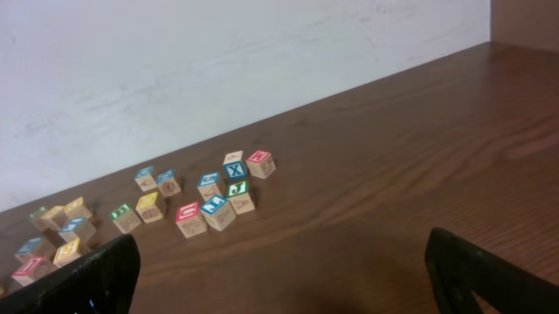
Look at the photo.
the block at (x=218, y=212) width estimate (cm) = 4
